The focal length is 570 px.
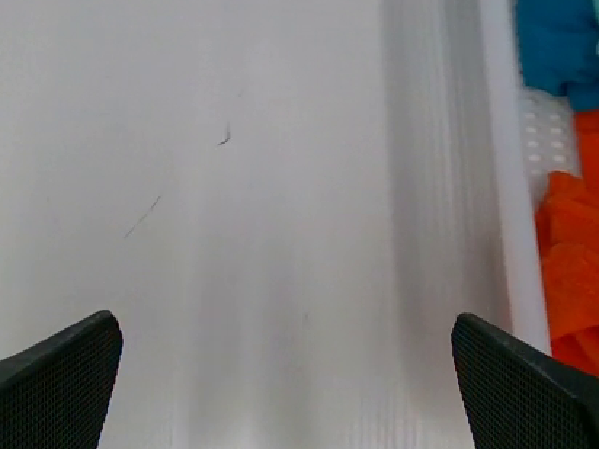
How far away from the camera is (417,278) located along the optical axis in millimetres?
325

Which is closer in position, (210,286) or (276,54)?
(210,286)

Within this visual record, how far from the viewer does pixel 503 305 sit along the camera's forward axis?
324 mm

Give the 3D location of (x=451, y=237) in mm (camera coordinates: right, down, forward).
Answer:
(88, 8, 333)

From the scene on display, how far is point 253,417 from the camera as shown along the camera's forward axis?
0.978 ft

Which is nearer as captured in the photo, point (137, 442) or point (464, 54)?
point (137, 442)

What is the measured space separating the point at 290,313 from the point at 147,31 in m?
0.20

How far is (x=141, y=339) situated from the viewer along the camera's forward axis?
0.31m

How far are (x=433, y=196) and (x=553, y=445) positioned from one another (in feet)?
0.83

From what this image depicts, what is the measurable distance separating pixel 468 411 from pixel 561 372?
1.78 inches

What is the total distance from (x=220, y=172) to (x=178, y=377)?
120 mm

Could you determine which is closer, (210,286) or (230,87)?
(210,286)

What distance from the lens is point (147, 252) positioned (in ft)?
1.05

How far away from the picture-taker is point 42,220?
324mm

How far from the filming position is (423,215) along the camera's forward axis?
33.6 cm

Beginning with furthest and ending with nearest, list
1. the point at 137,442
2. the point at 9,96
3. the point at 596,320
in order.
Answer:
the point at 9,96 → the point at 137,442 → the point at 596,320

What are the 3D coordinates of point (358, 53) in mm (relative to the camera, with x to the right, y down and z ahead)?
(37, -108, 366)

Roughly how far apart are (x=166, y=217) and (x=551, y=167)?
0.749 ft

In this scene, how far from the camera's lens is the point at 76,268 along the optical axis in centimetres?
31.7

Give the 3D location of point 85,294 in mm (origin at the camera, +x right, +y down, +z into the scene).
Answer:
(-119, 39, 313)

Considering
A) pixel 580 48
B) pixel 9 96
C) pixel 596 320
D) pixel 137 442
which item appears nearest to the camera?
pixel 596 320

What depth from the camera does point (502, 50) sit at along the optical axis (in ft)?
0.82

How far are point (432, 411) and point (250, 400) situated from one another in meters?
0.10
